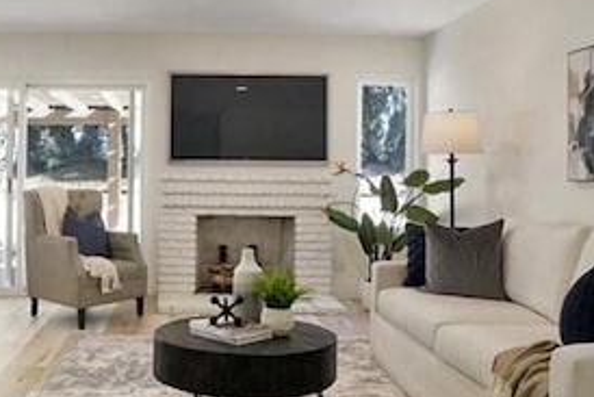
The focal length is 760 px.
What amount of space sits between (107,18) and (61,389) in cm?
346

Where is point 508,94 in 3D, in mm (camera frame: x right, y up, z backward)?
(1447, 719, -5522)

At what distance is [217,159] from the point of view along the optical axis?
701cm

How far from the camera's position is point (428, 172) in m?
6.54

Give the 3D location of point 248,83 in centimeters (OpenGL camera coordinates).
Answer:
(-47, 105, -703)

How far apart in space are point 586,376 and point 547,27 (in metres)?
3.07

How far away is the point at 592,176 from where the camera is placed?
170 inches

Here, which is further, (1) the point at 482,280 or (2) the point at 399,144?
(2) the point at 399,144

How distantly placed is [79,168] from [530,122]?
4.01 metres

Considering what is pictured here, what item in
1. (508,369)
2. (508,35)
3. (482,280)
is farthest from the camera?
(508,35)

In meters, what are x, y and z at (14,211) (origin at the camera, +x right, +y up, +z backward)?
(-2.65, -0.12, -6.90)

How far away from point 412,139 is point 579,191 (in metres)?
2.97

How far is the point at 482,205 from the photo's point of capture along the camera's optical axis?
602cm

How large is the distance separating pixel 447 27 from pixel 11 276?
4.51m

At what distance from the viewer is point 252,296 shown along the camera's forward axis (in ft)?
11.5

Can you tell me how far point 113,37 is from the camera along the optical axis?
6.92 m

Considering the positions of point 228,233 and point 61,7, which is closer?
point 61,7

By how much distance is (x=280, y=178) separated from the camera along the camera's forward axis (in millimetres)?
7034

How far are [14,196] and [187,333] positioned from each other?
4.12 metres

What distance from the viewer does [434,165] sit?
6.99 m

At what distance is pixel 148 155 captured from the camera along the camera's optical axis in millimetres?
6957

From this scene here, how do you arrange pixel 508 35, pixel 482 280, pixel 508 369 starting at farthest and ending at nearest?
pixel 508 35, pixel 482 280, pixel 508 369

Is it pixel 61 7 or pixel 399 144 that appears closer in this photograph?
pixel 61 7
